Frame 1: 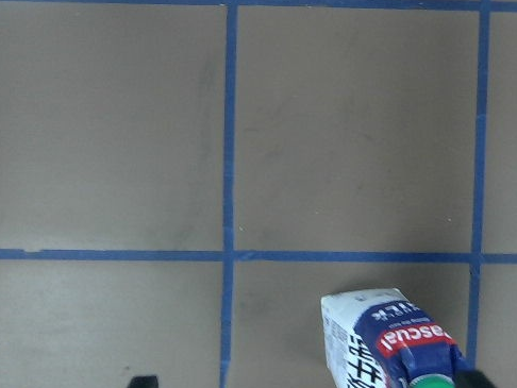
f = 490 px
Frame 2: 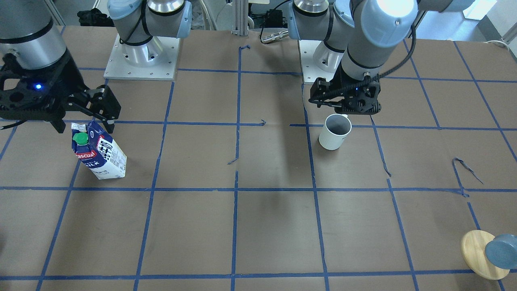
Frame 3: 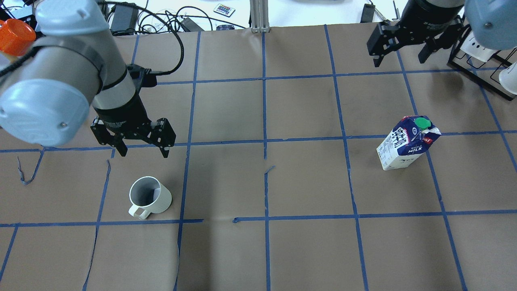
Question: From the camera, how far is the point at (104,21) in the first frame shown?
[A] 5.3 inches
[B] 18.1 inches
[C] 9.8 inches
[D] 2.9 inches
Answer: B

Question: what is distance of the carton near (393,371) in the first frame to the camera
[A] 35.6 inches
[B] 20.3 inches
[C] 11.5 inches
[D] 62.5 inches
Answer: C

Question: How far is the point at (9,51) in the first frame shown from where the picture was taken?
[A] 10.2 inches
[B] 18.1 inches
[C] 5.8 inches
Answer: B

